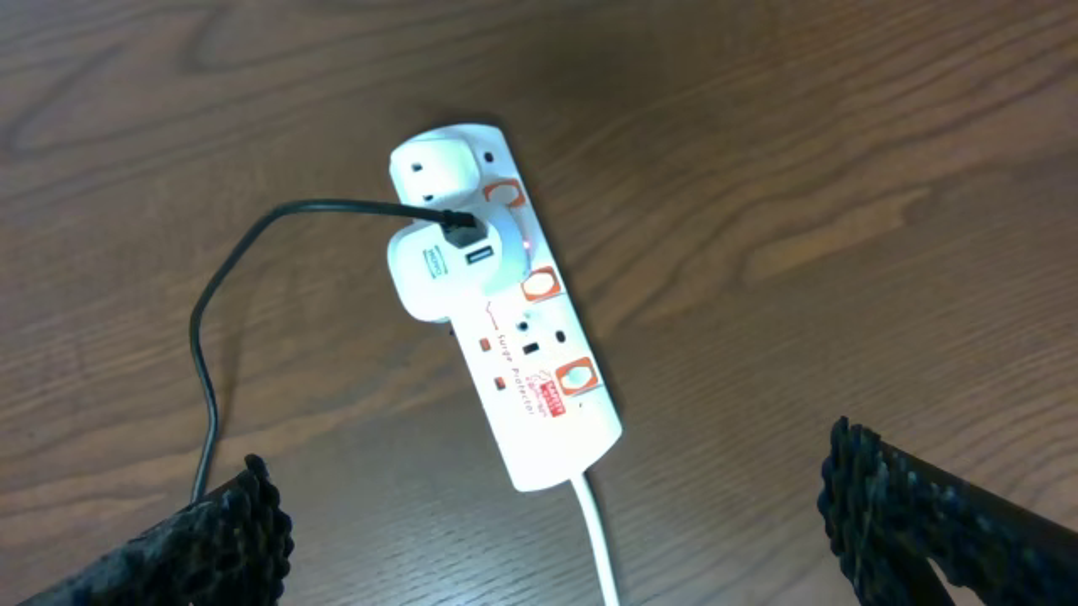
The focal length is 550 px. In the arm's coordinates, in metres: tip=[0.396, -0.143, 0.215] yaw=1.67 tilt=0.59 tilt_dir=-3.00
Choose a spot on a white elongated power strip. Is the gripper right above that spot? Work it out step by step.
White elongated power strip: pixel (477, 280)
Spot straight below the gripper: (545, 427)
Offset right in the picture ≈ -0.034 m
Offset up in the picture ≈ 0.074 m
Picture right, in the arm's axes = (cos(yaw), sin(yaw)) = (cos(1.67), sin(1.67)) = (-0.099, 0.995)
Picture up, in the arm's axes = (-sin(yaw), cos(yaw)) = (-0.995, -0.099)
Move = offset right · picture right + offset up · picture up = -0.034 · (-0.099, 0.995) + 0.074 · (-0.995, -0.099) = (-0.070, -0.041) m
Goal = tip + move = (0.396, -0.143) + (-0.070, -0.041) = (0.326, -0.184) m
Length of the move = √((-0.070)² + (-0.041)²) = 0.081 m
Lined up (within 0.02 m)? 0.081 ≥ 0.02, so no
